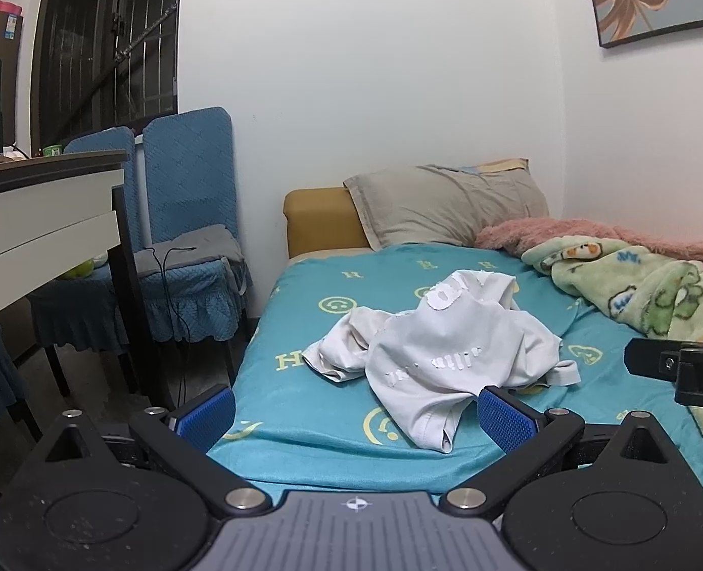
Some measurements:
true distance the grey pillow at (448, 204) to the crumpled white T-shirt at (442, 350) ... 32.7 inches
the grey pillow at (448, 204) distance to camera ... 45.0 inches
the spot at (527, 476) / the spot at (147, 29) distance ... 71.4 inches
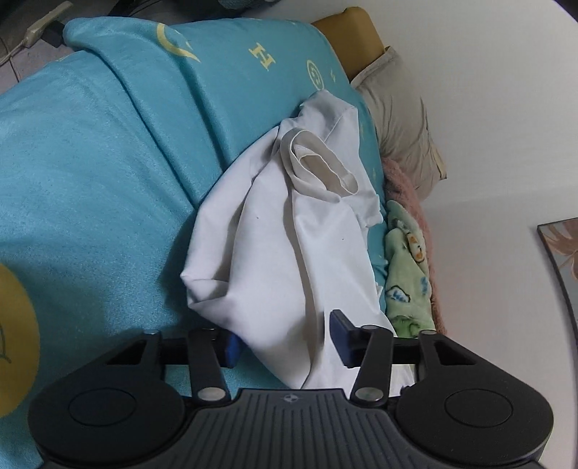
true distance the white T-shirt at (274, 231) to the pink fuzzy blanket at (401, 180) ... 36.3 inches
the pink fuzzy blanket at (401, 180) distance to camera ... 37.2 inches
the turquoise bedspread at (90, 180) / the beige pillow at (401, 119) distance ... 40.7 inches
